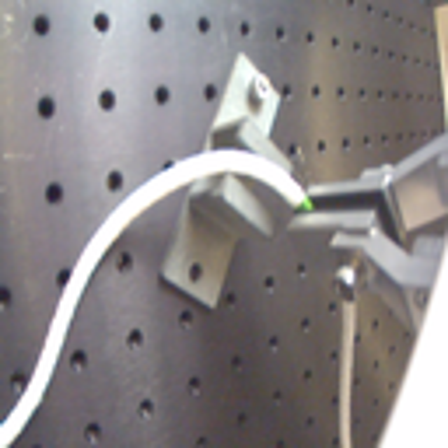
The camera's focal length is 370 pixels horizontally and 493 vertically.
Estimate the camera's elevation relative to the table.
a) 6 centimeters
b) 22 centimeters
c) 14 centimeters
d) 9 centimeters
c
